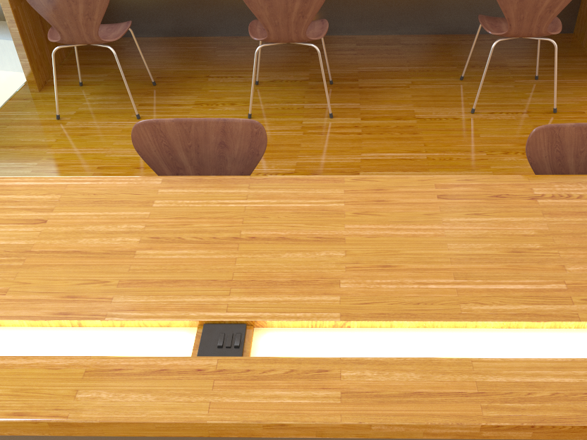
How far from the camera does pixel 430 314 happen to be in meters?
1.30

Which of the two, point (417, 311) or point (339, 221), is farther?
point (339, 221)

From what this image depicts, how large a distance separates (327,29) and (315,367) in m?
2.13

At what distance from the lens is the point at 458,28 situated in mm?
3819

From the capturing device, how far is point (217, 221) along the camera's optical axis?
5.15ft

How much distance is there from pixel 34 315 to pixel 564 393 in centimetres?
107

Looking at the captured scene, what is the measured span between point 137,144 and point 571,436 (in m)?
1.33

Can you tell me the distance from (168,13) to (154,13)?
88 millimetres

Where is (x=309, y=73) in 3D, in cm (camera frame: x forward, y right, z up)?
(350, 9, 82)

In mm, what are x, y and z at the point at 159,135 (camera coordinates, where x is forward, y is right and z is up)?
(1812, -386, 245)

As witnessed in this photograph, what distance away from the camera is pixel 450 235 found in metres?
1.49

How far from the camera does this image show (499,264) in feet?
4.62

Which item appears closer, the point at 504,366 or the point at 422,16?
the point at 504,366

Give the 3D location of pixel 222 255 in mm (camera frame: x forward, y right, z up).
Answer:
(1472, -165, -83)

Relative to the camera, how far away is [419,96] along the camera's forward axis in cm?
325

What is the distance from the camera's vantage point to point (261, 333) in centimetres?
132

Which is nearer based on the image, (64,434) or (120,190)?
(64,434)

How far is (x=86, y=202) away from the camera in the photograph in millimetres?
1654

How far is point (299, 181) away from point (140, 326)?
1.91ft

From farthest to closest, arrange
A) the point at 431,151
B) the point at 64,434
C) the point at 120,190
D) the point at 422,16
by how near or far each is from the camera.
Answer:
the point at 422,16 → the point at 431,151 → the point at 120,190 → the point at 64,434

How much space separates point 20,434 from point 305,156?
6.22 feet

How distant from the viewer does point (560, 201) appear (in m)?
1.57

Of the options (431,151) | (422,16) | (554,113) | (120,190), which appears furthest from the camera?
(422,16)
